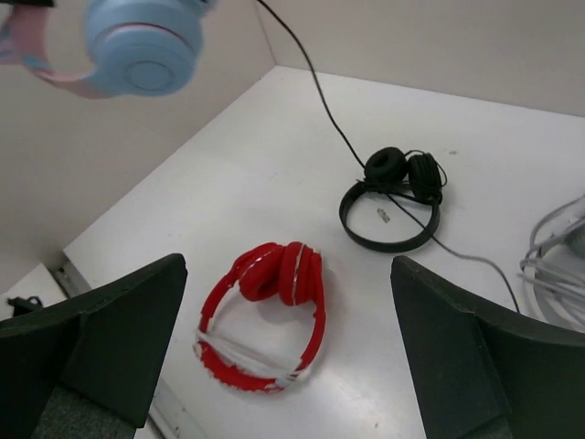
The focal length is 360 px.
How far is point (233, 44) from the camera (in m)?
0.861
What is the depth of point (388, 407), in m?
0.393
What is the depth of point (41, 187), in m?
0.676
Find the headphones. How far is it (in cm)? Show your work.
Pixel: (387, 169)
Opposite edges: (347, 193), (439, 208)
Apparent span = sqrt((439 - 347)^2 + (208 - 193)^2) = 93 px
Real span ≈ 14.4 cm
Distance = focal length * real span / apparent span = 360 * 14.4 / 93 = 55.7 cm
